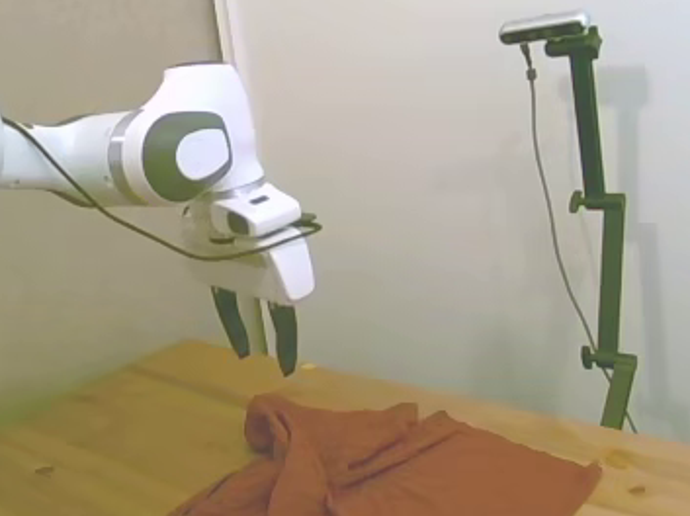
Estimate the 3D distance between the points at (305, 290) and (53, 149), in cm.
28.6
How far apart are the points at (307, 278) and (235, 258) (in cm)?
9.2
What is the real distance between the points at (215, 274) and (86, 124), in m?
0.227
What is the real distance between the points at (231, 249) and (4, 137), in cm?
31.7
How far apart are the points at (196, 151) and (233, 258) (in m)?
0.160
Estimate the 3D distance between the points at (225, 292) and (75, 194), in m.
0.219
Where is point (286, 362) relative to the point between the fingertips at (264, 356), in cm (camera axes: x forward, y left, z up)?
-4.3, -2.6, -0.1
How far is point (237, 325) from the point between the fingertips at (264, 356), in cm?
5.2
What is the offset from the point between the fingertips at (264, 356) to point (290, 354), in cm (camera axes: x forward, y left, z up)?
-4.2, -3.0, 0.8
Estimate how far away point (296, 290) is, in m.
0.786
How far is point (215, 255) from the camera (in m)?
0.867
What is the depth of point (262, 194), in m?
0.808
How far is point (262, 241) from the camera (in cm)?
77.3
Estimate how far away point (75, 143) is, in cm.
75.1
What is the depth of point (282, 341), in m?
0.844
